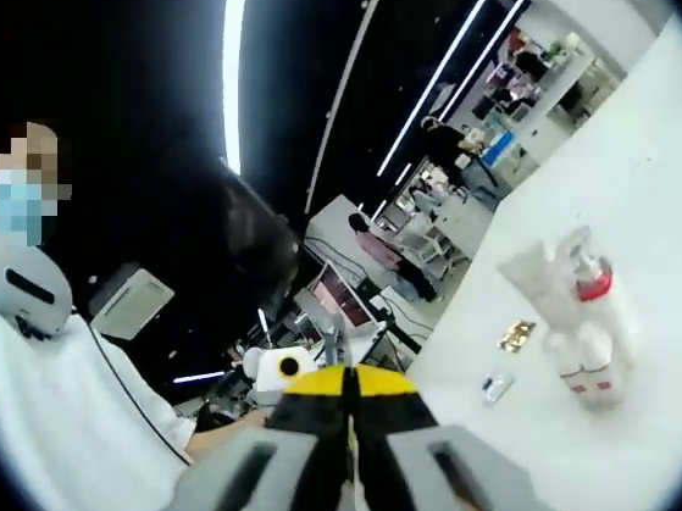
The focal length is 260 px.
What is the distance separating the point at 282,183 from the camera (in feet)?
11.94

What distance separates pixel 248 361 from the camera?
276mm

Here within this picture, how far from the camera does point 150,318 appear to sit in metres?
2.51

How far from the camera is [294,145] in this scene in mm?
3110

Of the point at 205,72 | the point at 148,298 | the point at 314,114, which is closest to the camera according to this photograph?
the point at 205,72

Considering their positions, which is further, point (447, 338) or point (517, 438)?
point (447, 338)

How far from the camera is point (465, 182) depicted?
7.209 feet

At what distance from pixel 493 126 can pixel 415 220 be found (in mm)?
2428

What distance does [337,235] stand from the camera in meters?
4.77

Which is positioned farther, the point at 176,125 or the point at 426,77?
the point at 426,77

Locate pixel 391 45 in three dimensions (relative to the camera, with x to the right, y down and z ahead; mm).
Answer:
(641, -2862, 2568)

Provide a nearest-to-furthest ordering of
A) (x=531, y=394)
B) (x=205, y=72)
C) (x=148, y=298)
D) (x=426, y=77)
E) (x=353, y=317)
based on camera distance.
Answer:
(x=531, y=394), (x=353, y=317), (x=205, y=72), (x=148, y=298), (x=426, y=77)

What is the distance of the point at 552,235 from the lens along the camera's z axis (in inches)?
17.31

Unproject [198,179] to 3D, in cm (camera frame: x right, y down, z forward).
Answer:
(-144.5, -75.5, 221.6)

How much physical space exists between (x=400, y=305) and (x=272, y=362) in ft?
7.63

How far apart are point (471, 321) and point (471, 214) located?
2.36 m

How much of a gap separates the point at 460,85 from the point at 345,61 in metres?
3.23

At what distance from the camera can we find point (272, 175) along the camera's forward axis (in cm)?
328.5

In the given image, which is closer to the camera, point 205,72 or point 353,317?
point 353,317

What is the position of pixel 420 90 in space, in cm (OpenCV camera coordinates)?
(143.2, -305.5, 386.2)

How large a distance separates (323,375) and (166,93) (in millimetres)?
2189

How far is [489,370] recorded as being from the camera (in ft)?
1.15

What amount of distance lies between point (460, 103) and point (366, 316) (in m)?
5.60
